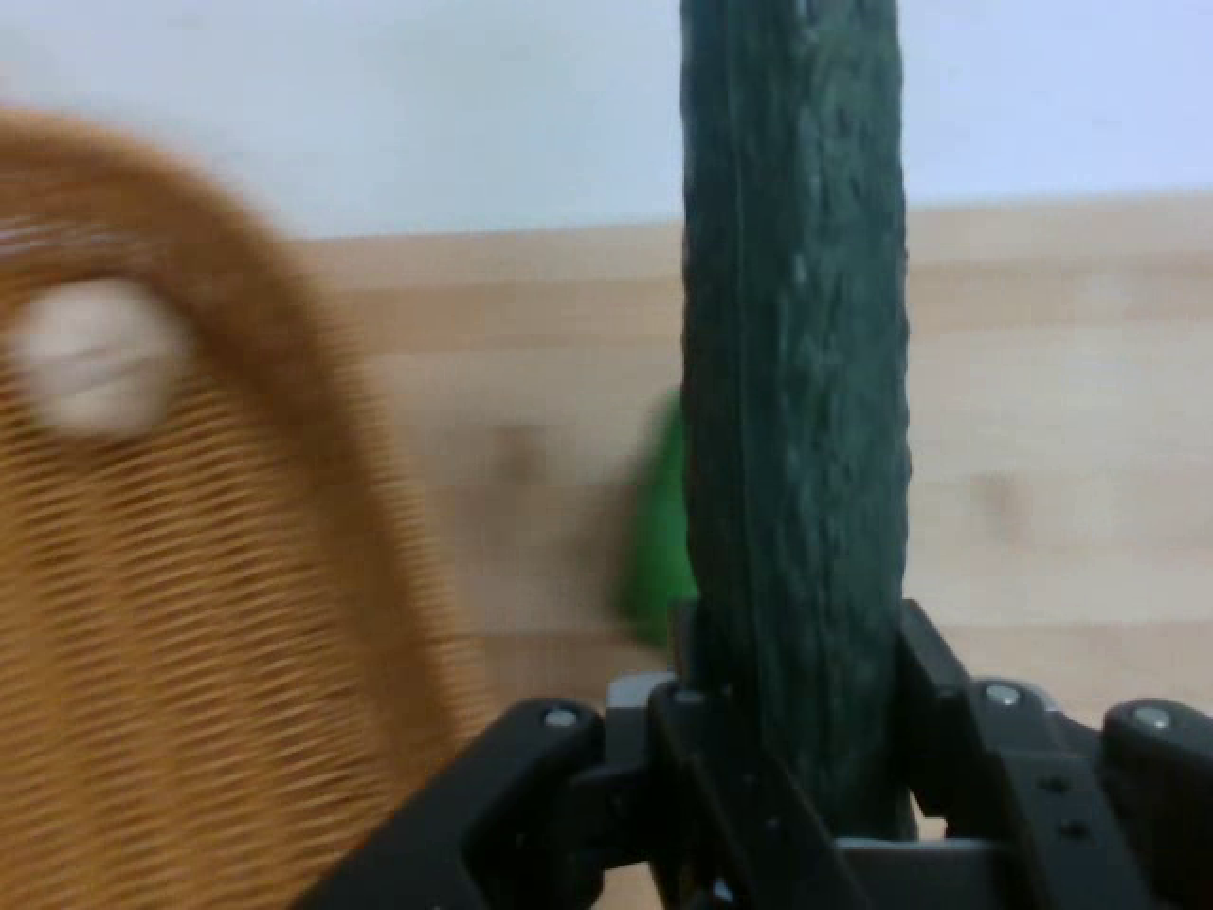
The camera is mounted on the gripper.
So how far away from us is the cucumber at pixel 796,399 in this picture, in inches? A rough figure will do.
Approximately 6 in.
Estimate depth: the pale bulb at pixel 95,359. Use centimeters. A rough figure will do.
That's 34 cm.
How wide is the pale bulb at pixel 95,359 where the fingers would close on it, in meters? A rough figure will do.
Around 0.05 m across.
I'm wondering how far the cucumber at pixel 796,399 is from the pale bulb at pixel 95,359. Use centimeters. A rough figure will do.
approx 27 cm
